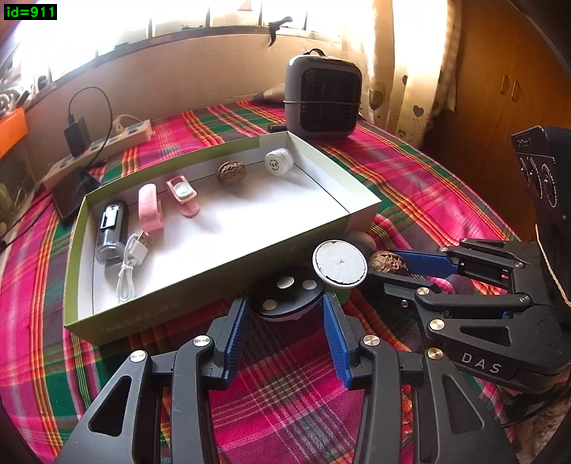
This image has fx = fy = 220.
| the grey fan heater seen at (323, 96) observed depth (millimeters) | 251 |
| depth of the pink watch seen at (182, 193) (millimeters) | 171 |
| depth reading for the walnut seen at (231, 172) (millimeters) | 195 |
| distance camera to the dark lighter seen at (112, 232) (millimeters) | 139 |
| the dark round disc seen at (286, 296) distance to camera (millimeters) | 122 |
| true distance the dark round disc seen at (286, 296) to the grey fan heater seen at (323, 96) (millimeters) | 270 |
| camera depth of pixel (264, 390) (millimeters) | 102 |
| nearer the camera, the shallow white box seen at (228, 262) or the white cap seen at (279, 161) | shallow white box |
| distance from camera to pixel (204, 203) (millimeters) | 194 |
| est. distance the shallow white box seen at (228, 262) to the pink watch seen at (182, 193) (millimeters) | 98 |
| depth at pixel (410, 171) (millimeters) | 274 |
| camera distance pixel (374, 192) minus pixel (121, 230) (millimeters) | 76 |
